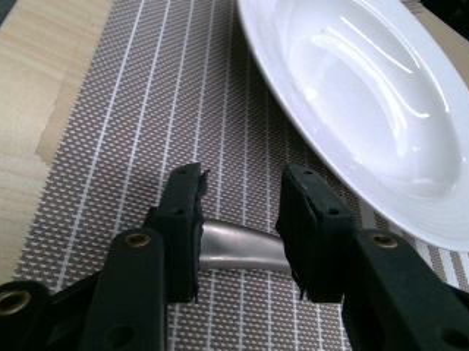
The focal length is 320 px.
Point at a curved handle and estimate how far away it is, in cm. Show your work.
Location: (238, 249)
Opposite edges: (245, 268), (248, 227)
Size in the image = sqrt((248 - 245)^2 + (268 - 227)^2) = 41 px
Real size ≈ 1.3 cm
Depth = focal length * real size / size in the image = 320 * 1.3 / 41 = 10.1 cm
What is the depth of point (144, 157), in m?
0.124
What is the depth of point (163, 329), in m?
0.049
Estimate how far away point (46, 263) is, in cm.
9.3
